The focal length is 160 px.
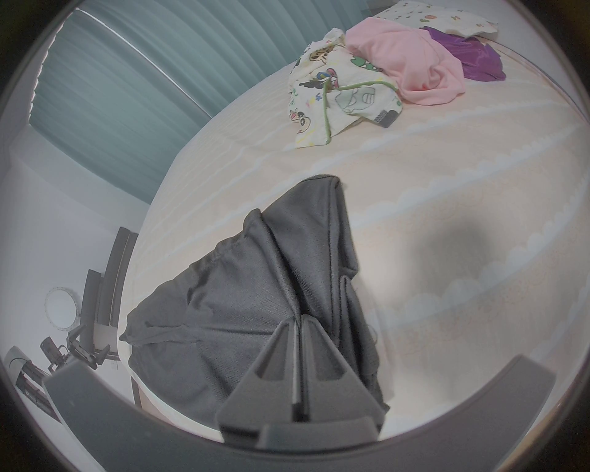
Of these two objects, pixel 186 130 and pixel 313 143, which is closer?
pixel 313 143

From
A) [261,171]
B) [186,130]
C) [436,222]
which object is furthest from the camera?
[186,130]

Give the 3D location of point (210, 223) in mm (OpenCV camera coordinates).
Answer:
(-134, -21, 237)

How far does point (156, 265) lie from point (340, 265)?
1.417 ft

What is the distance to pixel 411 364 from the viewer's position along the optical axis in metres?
0.067

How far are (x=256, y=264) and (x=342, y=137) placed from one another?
0.564ft

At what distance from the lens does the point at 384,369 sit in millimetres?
74

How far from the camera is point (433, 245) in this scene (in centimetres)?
8.8

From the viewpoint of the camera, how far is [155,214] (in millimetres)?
539

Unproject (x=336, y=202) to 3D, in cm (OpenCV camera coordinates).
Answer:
(3.5, -2.8, 12.7)

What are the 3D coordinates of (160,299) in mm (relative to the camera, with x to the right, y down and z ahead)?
(-219, 102, 203)

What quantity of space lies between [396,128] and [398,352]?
8.10 inches

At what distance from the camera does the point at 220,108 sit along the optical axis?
1074mm

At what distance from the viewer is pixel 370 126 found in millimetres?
154

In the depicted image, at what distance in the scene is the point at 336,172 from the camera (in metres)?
0.152

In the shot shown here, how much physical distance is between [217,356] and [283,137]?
0.299m

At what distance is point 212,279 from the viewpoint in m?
0.165

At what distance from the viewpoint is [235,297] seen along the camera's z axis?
5.41 inches

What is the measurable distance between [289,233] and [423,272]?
0.332 ft

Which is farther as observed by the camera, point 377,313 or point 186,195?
point 186,195

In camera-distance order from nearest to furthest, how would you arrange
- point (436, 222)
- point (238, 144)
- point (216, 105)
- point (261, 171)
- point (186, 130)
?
point (436, 222) → point (261, 171) → point (238, 144) → point (216, 105) → point (186, 130)

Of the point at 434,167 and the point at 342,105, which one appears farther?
the point at 342,105

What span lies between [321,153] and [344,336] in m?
0.182
